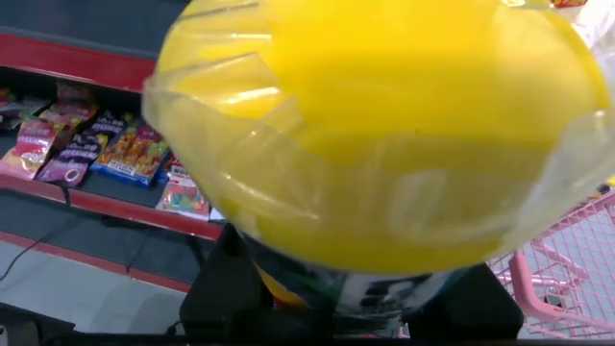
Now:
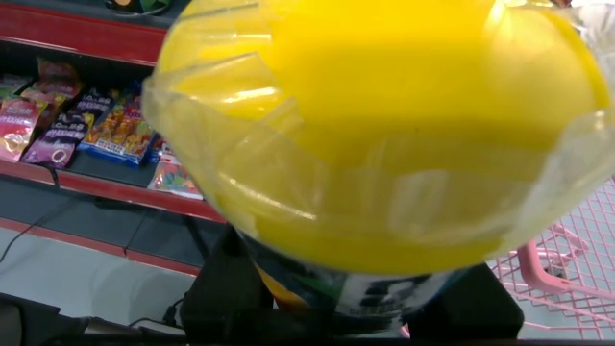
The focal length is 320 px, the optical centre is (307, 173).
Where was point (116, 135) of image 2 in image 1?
[128, 157]
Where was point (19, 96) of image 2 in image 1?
[38, 117]
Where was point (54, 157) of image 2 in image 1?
[67, 176]
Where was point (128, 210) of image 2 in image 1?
[132, 228]
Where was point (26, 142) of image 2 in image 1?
[41, 161]
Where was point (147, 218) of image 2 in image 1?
[151, 237]
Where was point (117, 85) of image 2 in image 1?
[130, 108]
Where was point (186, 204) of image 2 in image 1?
[191, 224]
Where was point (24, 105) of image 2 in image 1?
[42, 126]
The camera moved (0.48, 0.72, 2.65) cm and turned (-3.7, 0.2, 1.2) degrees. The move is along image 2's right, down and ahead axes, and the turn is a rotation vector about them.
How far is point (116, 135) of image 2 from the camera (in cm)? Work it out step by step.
Match in image 1: (128, 157)
Lens distortion: small
Without the rotation = (128, 157) rotated by (3.7, -0.2, -1.2) degrees = (125, 140)
Parallax in x = 125 − 116 = 9 px, too small to triangulate
Depth ≈ 74.0 cm
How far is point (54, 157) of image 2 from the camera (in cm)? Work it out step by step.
Match in image 1: (67, 176)
Lens distortion: small
Without the rotation = (67, 176) rotated by (3.7, -0.2, -1.2) degrees = (65, 160)
Parallax in x = 65 − 54 = 11 px
Pixels from centre = 65 − 307 = -242 px
Depth = (focal length × move right − pixels from centre × move ahead) / parallax = (320 × 0.48 − (-242) × 2.65) / 11 = (153.6 − (-641.3)) / 11 = 794.9 / 11 = 72.3 cm
